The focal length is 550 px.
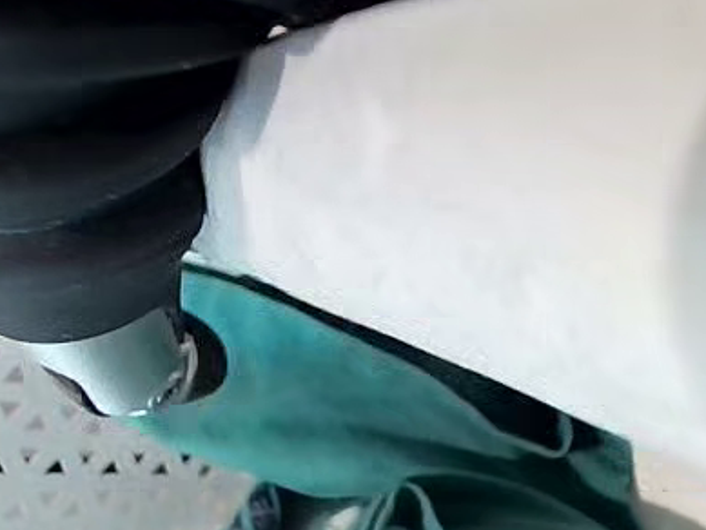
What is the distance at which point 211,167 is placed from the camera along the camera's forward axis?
7.5 cm

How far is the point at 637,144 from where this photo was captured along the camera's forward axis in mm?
39

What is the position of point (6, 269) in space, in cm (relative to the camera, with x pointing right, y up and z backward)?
(-3.8, 0.0, -6.6)

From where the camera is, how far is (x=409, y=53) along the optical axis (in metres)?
0.05

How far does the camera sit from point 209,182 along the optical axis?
75mm

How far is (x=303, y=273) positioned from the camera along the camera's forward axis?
0.07 m

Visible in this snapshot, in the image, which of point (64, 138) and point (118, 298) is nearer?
point (64, 138)

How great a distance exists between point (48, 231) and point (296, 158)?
0.086ft

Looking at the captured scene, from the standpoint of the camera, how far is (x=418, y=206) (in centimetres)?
5.4

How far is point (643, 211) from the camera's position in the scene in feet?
0.13

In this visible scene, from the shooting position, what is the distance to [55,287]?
0.231 ft

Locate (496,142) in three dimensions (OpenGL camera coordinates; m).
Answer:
(0.012, 0.010, -0.046)

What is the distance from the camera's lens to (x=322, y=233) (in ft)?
0.22

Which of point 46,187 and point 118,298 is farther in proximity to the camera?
point 118,298

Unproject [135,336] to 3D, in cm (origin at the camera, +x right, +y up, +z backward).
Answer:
(-3.5, -1.2, -9.3)

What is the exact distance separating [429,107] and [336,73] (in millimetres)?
13
